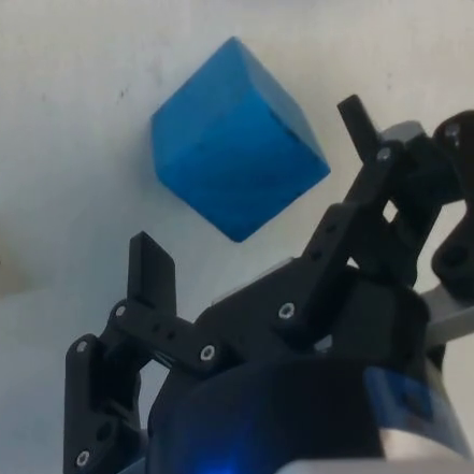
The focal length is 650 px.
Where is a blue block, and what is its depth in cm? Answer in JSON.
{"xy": [237, 135], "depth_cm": 23.7}
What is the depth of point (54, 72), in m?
0.271
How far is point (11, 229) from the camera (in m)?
0.319
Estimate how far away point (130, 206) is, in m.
0.314
